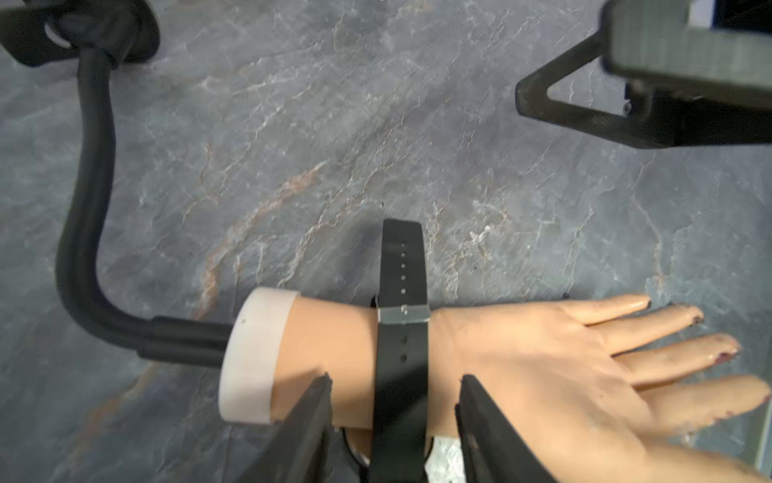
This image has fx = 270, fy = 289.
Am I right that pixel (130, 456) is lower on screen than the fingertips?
yes
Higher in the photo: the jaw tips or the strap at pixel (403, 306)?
the strap at pixel (403, 306)
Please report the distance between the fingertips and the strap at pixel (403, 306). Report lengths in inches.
~1.1in
